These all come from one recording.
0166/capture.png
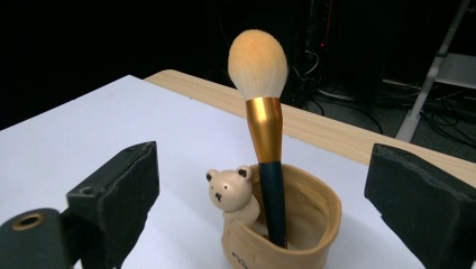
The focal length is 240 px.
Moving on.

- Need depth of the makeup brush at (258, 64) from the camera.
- 16.3 centimetres.
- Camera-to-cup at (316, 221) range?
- 19.7 centimetres.
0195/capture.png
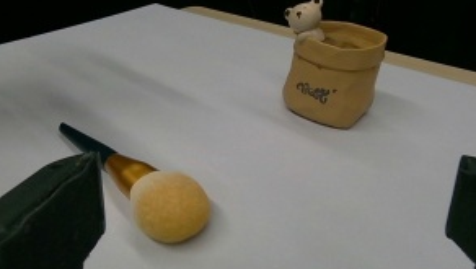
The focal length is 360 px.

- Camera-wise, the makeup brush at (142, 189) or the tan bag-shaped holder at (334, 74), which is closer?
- The makeup brush.
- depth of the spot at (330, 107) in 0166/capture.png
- 156.7 centimetres.
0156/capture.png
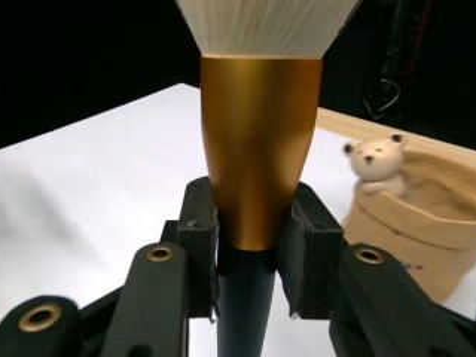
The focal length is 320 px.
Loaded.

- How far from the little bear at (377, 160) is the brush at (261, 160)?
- 13.6 centimetres.
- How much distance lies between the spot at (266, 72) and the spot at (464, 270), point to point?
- 20.1 centimetres.
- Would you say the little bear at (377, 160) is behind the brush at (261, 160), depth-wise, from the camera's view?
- Yes.
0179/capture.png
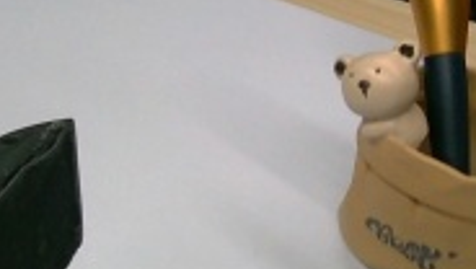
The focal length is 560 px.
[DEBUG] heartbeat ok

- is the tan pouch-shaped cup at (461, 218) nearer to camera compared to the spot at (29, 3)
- Yes.
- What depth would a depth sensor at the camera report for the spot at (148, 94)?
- 37.9 centimetres.
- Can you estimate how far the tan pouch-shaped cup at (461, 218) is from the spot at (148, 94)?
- 23.8 centimetres.
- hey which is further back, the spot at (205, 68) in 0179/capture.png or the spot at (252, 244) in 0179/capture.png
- The spot at (205, 68) in 0179/capture.png.
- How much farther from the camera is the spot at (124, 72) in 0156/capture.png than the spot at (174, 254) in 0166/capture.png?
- 65.5 centimetres.
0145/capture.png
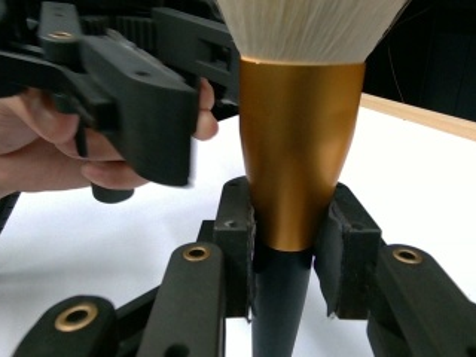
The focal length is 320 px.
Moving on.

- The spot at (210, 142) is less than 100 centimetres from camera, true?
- Yes.
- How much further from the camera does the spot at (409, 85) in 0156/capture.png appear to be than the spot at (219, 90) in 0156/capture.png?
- 150.4 centimetres.
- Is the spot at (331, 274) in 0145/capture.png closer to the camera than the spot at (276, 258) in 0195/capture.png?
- Yes.
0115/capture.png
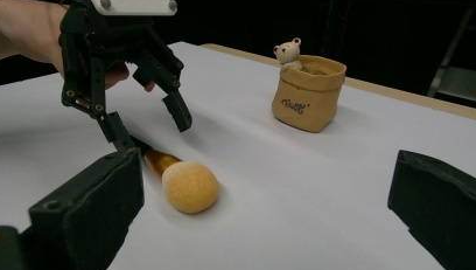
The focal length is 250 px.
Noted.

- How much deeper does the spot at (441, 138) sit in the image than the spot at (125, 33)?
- 7.6 centimetres.
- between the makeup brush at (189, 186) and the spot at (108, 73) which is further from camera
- The spot at (108, 73).
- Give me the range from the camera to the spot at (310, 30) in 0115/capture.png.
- 136.0 centimetres.
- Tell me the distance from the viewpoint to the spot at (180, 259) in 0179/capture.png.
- 26.6 centimetres.
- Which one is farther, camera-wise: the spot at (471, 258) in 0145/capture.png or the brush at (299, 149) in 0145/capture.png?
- The spot at (471, 258) in 0145/capture.png.
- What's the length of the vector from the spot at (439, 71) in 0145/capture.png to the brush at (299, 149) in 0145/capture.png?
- 143.0 centimetres.
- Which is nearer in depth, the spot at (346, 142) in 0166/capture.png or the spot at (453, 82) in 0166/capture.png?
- The spot at (346, 142) in 0166/capture.png.
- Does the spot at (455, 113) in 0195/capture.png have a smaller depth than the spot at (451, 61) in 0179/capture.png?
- No.
